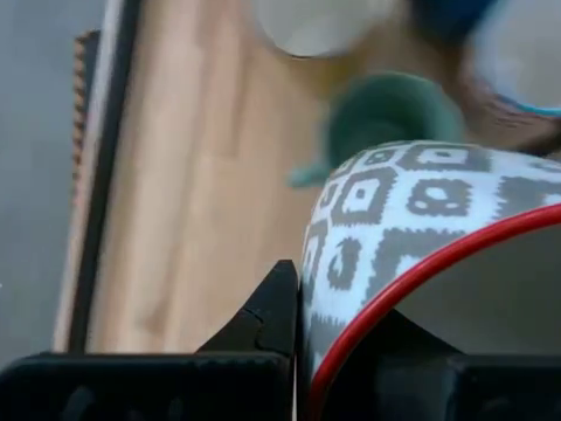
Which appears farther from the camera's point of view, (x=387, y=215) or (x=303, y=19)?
(x=303, y=19)

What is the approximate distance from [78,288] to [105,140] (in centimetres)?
17.4

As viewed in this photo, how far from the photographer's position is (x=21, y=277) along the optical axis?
1.489 metres

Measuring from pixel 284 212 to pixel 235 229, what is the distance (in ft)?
0.188

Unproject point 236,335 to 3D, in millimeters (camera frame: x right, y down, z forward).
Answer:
(-7, 21, 64)

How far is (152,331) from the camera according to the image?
0.429 meters

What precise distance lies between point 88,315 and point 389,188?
0.459 metres

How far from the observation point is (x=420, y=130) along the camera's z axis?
26.4 centimetres

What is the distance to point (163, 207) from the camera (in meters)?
0.427

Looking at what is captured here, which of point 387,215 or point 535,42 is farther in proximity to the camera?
point 535,42

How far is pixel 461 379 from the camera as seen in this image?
1.47 inches

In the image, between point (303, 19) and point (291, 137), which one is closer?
point (303, 19)

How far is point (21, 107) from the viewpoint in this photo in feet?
4.949

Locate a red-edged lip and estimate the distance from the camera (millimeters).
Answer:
(471, 246), 59 millimeters

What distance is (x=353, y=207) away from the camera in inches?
3.28

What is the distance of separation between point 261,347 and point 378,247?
0.028m

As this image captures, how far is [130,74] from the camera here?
432 mm

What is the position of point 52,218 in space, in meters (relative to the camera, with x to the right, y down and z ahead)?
(-0.900, 0.030, 1.471)
